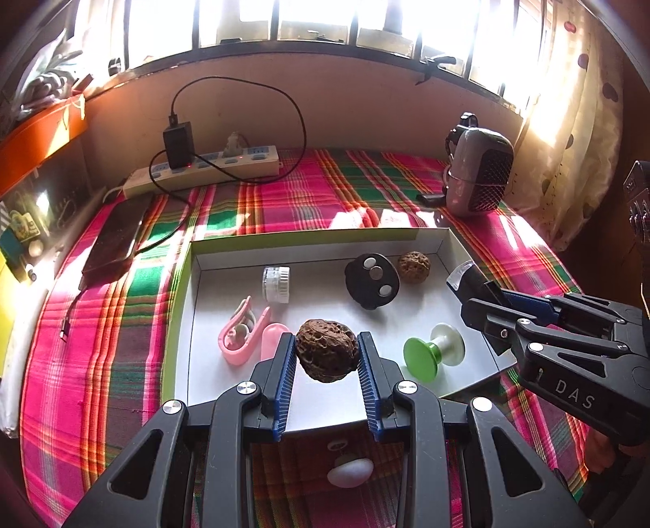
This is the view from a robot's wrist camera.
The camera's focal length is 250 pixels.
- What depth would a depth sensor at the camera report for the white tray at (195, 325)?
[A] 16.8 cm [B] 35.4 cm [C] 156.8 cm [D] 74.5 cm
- [A] 16.8 cm
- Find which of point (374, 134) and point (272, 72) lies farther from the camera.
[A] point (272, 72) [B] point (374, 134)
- [B] point (374, 134)
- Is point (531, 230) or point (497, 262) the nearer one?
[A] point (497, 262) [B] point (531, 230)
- [A] point (497, 262)
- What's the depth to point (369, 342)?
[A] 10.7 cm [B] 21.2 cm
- [A] 10.7 cm
